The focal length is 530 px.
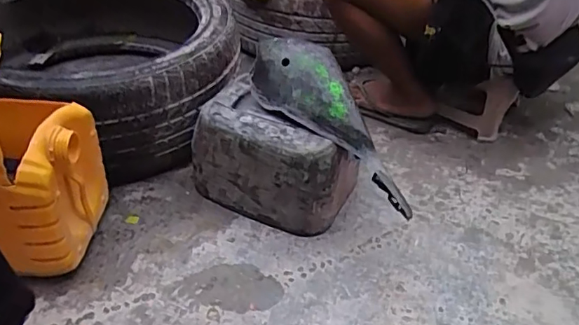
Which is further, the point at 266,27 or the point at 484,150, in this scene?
the point at 266,27

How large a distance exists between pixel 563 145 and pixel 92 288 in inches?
46.61

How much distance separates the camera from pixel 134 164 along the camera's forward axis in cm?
110.4

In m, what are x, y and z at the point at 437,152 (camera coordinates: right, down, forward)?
(0.369, -0.025, 1.310)

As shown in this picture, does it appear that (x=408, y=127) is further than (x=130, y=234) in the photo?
Yes

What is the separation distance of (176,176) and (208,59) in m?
0.267

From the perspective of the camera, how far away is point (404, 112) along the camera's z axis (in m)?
1.390

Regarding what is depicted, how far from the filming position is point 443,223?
1109 millimetres

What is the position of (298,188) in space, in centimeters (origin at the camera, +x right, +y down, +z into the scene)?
(1.6, 4.9, 97.6)

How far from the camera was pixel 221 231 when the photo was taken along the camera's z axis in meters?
1.048

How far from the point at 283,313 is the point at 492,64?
722 millimetres

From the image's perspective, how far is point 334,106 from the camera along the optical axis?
975 mm

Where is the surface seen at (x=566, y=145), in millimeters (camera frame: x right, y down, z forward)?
(724, -45, 1374)

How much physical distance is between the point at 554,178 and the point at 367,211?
1.605ft

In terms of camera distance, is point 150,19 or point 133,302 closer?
point 133,302

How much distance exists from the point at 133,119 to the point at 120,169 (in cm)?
12.8

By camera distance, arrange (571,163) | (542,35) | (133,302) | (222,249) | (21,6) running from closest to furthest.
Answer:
(133,302)
(222,249)
(542,35)
(571,163)
(21,6)

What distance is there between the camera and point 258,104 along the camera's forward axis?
1.057 metres

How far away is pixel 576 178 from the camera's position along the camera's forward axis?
1262 mm

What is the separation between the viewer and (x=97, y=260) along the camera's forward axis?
96.5 cm

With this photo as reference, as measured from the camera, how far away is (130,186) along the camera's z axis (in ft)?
3.683

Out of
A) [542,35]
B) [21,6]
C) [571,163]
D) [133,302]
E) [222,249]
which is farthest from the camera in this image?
[21,6]

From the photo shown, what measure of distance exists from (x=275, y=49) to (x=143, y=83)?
26.7cm
